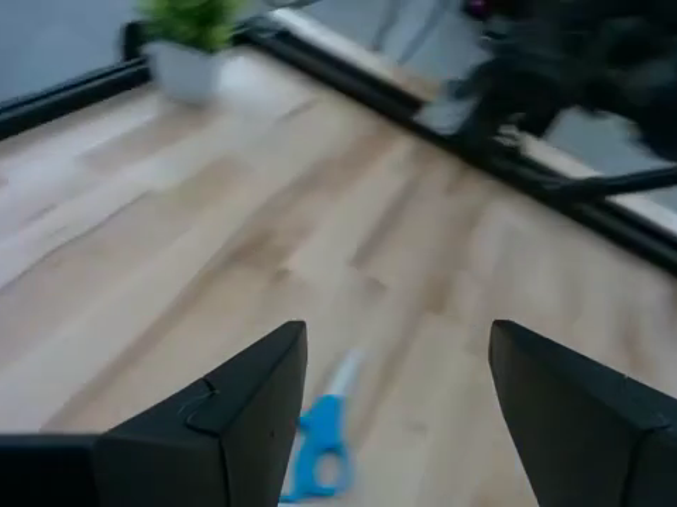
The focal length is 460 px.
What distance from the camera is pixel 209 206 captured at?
44.4 centimetres

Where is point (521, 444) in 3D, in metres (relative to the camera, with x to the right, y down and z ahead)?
(0.037, 0.038, 0.089)

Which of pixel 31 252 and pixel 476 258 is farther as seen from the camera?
pixel 476 258

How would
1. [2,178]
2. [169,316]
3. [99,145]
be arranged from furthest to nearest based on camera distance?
[99,145] → [2,178] → [169,316]

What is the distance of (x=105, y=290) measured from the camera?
0.353 metres

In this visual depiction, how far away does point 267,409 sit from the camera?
0.074 metres

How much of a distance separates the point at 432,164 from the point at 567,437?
0.560 meters

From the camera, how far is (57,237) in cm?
37.4

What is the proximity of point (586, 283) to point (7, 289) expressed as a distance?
21.85 inches

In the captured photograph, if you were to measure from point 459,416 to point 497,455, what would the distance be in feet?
0.129

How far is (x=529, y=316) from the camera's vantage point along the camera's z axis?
457mm

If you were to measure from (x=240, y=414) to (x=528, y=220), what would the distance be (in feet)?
1.886

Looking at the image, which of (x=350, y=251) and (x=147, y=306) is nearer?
(x=147, y=306)

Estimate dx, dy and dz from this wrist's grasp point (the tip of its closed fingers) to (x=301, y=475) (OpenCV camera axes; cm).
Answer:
(-3.9, 12.3, 18.4)

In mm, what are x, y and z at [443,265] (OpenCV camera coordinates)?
(111, 13, 475)

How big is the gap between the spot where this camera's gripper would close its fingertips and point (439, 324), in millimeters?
322

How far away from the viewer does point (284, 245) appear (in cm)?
43.5

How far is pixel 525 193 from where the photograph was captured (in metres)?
0.615

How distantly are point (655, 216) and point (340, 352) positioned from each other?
0.558 meters

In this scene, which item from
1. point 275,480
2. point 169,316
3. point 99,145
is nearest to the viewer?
point 275,480

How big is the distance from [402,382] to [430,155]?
355mm

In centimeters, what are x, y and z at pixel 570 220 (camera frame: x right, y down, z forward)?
(31.4, -4.5, 60.1)

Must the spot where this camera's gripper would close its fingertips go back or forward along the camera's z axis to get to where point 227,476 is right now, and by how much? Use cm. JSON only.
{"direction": "back", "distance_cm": 4.9}

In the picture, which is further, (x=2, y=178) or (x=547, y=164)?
(x=547, y=164)

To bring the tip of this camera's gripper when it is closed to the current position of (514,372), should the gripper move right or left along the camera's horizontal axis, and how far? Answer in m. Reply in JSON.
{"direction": "right", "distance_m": 0.021}

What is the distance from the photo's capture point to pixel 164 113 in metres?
0.523

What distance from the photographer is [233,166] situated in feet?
1.620
